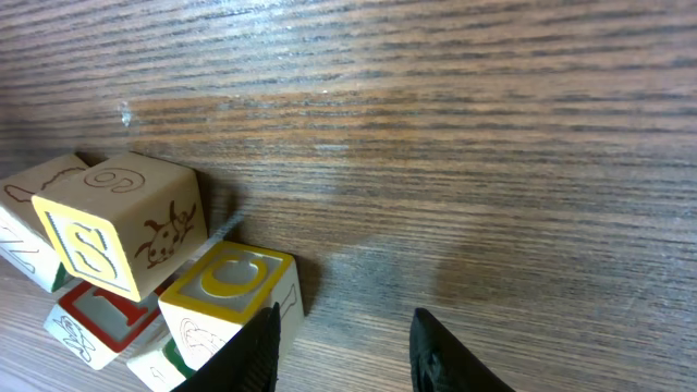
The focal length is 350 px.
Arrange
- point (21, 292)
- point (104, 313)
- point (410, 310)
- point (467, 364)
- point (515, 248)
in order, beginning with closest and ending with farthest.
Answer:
point (467, 364) → point (515, 248) → point (410, 310) → point (104, 313) → point (21, 292)

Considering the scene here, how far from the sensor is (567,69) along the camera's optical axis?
0.063m

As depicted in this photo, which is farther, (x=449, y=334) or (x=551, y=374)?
(x=551, y=374)

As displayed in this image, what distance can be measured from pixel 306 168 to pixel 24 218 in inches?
3.42

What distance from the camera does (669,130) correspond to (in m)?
0.063

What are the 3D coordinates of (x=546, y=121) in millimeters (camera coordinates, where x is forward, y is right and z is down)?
(69, 39, -14)

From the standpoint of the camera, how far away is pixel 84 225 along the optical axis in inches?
3.59

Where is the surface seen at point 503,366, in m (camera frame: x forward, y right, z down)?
(0.105, 0.047, 0.051)

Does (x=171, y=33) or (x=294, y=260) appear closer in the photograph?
(x=171, y=33)

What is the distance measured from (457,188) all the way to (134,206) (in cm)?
8.1

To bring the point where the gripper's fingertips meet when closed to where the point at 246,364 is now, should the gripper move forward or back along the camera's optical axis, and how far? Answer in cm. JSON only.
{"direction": "back", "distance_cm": 2.9}

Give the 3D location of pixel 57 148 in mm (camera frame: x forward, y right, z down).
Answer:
(128, -106, -17)

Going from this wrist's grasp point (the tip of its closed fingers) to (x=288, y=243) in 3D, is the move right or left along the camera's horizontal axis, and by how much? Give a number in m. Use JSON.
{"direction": "left", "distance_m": 0.018}

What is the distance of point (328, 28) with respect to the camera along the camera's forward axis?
0.074 metres

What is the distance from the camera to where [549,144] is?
0.071 meters

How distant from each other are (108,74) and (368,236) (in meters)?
0.089

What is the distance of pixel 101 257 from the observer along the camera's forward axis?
0.309 ft

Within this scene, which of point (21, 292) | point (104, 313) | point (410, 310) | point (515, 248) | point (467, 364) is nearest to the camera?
point (467, 364)

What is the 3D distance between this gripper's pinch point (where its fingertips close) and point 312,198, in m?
0.035

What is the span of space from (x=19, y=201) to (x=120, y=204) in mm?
43

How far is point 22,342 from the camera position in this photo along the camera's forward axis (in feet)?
0.862

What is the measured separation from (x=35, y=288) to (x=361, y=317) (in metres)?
0.204

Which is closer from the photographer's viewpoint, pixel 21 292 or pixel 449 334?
pixel 449 334

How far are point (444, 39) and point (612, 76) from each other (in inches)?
1.18

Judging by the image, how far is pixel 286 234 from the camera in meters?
0.109

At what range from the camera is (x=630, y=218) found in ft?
0.237

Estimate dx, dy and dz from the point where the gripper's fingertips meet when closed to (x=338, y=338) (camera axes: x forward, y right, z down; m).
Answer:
(0.031, -0.002, 0.016)
